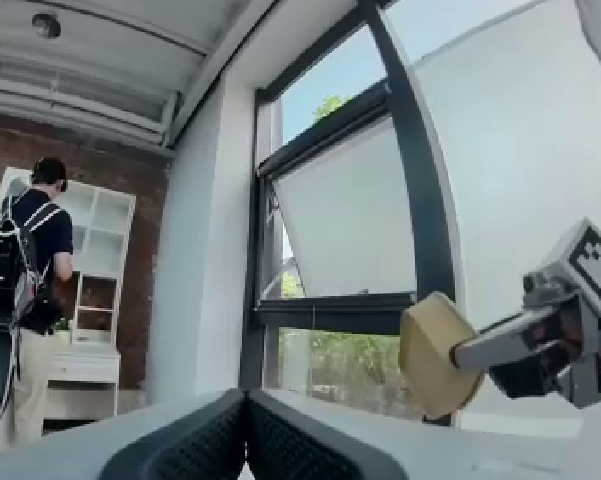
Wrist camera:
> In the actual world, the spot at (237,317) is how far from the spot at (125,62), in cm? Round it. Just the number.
212
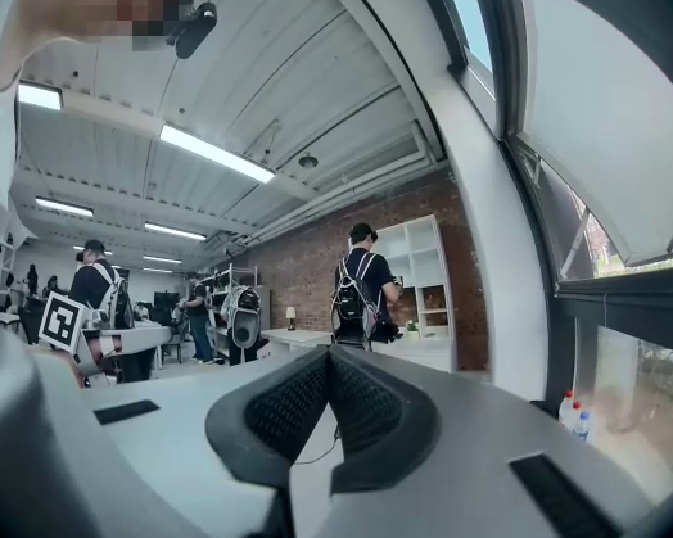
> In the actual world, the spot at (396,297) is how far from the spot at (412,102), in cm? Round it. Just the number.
164
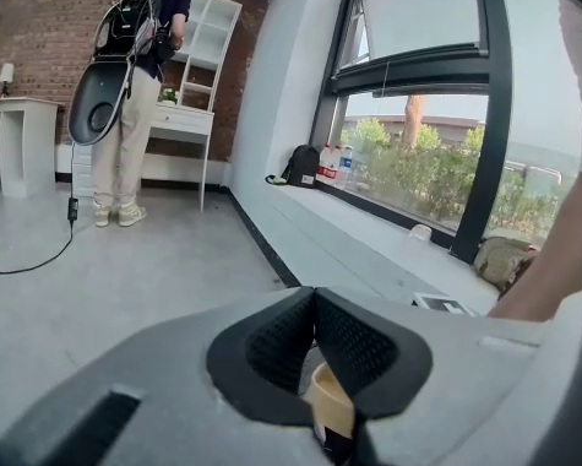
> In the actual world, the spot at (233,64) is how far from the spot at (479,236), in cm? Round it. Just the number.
232
